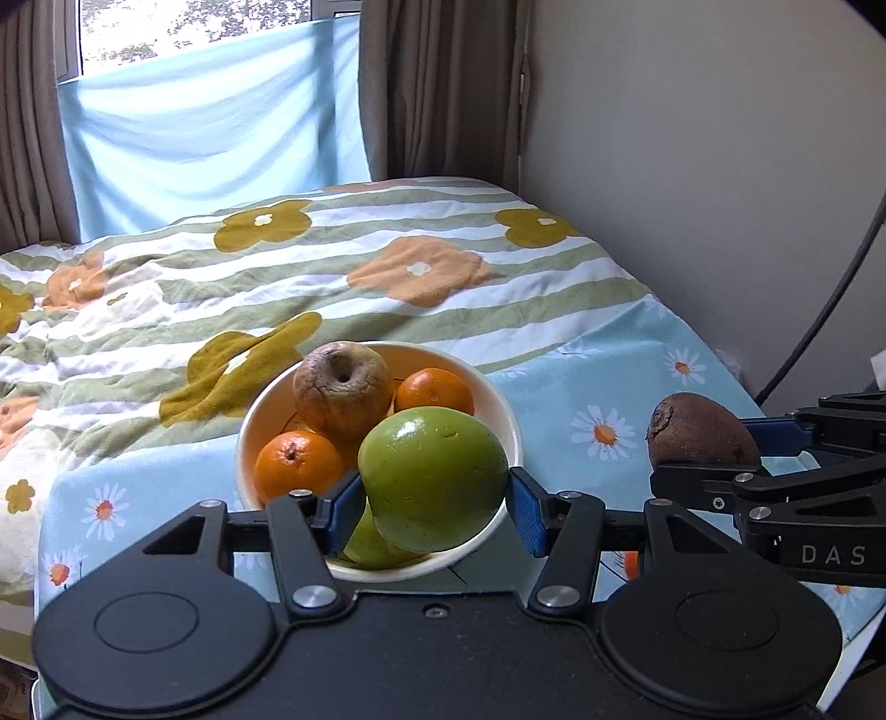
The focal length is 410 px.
<question>When the green apple at pixel <432, 468> is moved to the kiwi, does it go right or left in the photo?
[A] left
[B] right</question>
<answer>[B]</answer>
<question>In the camera view, which way is the wrinkled brown apple at pixel <343, 386> from the kiwi: left or right?
[A] left
[B] right</question>
<answer>[A]</answer>
<question>Is the kiwi supposed to come closer to the camera or go farther from the camera to get to the bowl at pixel <272, 411>?
[A] farther
[B] closer</question>
<answer>[A]</answer>
